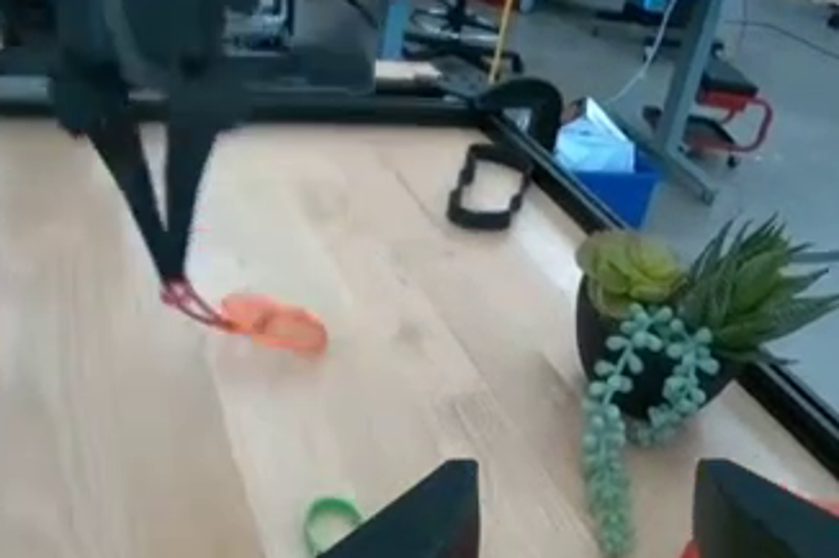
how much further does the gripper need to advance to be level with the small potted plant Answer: 30 centimetres.
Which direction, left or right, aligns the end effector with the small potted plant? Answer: Right.
